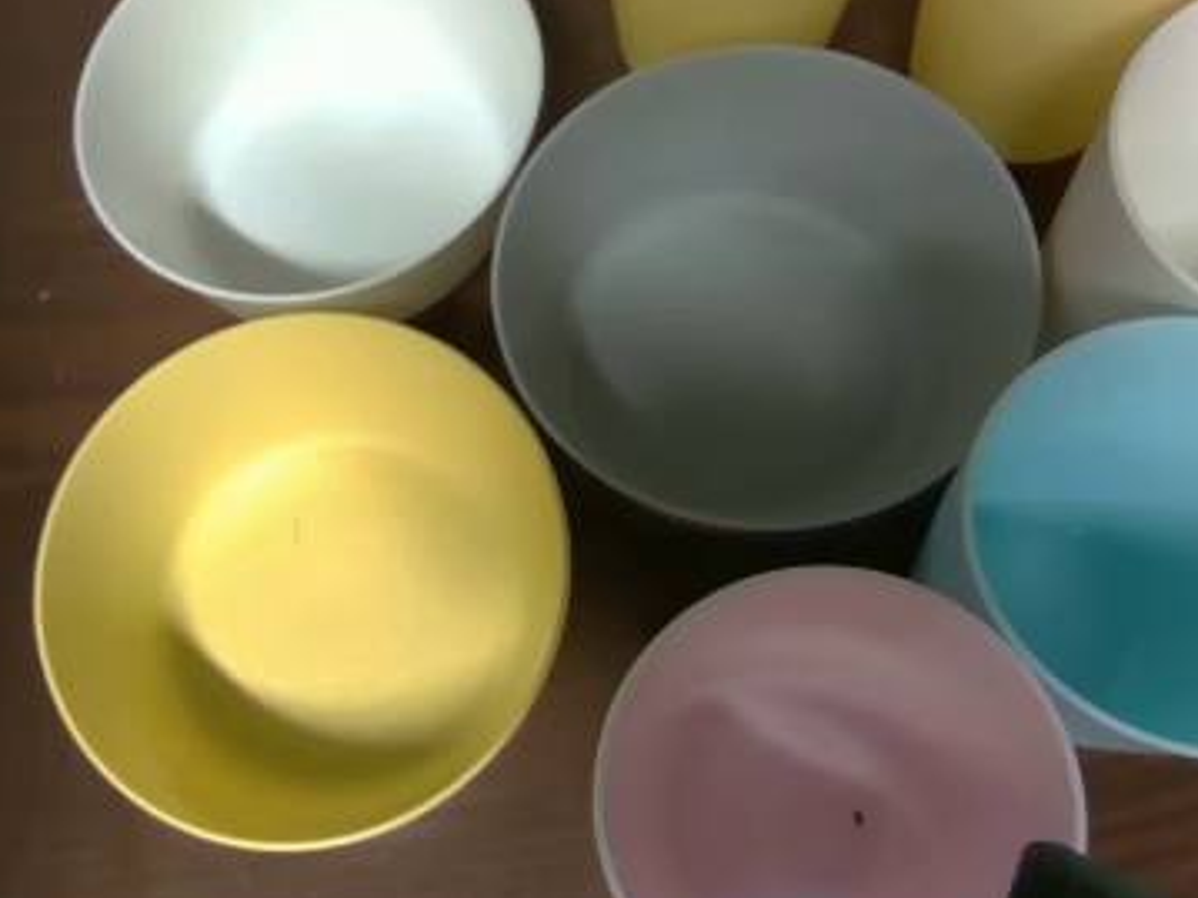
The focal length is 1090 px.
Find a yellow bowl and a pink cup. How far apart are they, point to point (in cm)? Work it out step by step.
Yellow bowl: at (302, 579), depth ≈ 27.8 cm
Pink cup: at (835, 766), depth ≈ 24.8 cm
Difference across the image ≈ 13.4 cm
Depth difference = 27.8 − 24.8 = 3.0 cm
Total distance = √(difference across the image² + depth difference²) = √(13.4² + 3.0²) = 13.7 cm
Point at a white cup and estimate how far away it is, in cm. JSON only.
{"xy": [312, 91], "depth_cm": 31.6}
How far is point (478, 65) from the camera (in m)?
0.297
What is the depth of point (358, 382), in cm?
26.4
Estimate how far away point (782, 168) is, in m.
0.281
